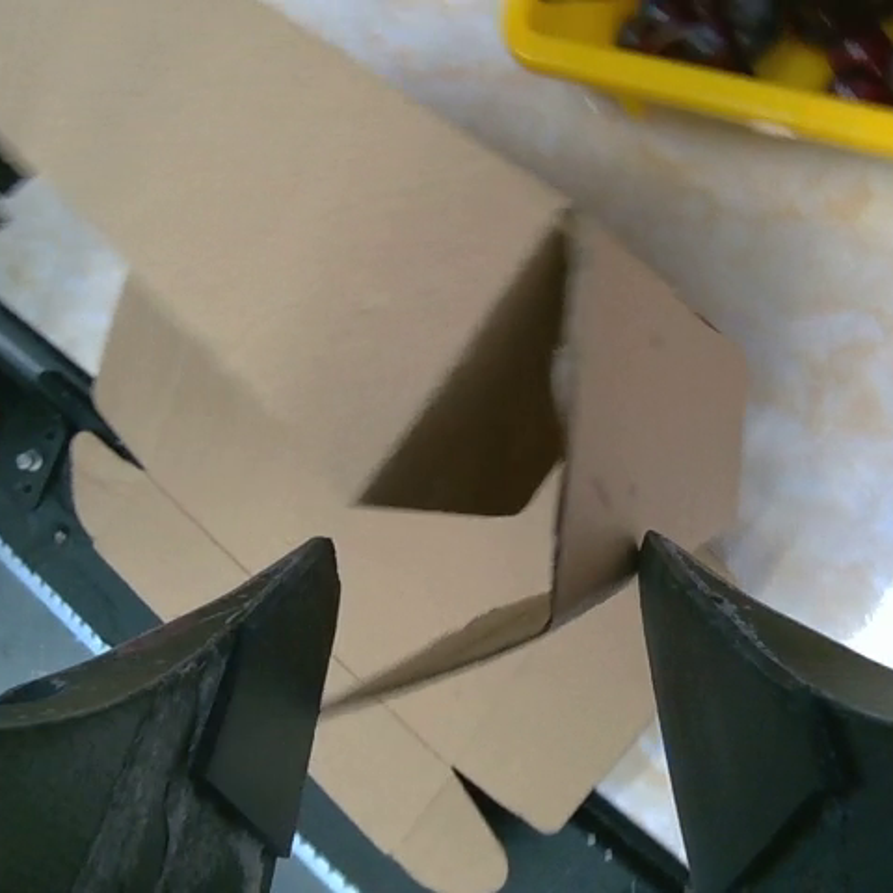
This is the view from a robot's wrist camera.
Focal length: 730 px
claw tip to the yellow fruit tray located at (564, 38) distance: 23 cm
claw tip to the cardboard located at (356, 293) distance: 6 cm
